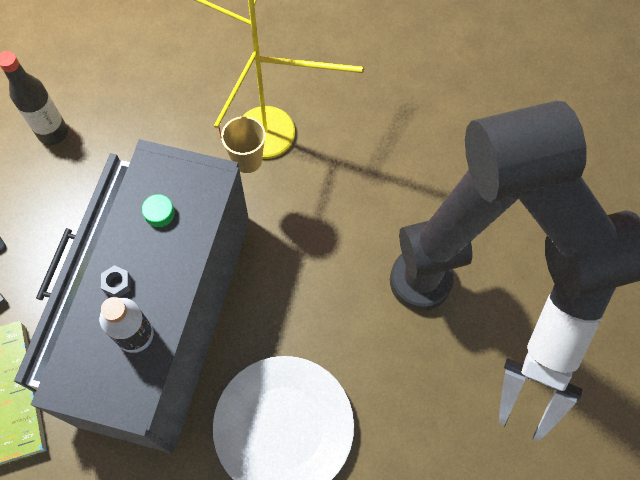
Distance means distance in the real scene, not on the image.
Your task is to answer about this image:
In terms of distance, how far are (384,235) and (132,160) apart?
469 mm

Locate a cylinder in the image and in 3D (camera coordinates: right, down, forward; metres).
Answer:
(158,210), at (-0.242, -0.044, 1.089)

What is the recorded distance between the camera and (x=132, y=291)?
1063mm

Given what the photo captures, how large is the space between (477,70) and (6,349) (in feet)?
3.375

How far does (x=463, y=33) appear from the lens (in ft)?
4.951

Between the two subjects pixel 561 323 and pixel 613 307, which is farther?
pixel 613 307

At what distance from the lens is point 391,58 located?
4.865 ft

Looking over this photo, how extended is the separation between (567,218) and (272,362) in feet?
2.031

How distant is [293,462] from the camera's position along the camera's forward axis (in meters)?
1.172

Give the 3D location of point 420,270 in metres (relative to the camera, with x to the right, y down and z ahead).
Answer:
(0.153, 0.046, 1.106)

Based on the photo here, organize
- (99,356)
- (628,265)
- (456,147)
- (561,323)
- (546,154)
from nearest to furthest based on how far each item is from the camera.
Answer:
(546,154) < (628,265) < (561,323) < (99,356) < (456,147)

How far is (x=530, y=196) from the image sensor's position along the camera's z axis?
2.405 feet

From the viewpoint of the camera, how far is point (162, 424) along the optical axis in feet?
3.463

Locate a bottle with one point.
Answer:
(33,102)

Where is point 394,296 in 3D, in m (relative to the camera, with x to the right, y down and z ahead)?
(0.132, 0.100, 1.287)

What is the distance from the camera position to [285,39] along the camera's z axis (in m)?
1.498

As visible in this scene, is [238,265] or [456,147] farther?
[456,147]

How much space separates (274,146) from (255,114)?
8.1cm

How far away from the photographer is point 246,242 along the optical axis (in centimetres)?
132.3
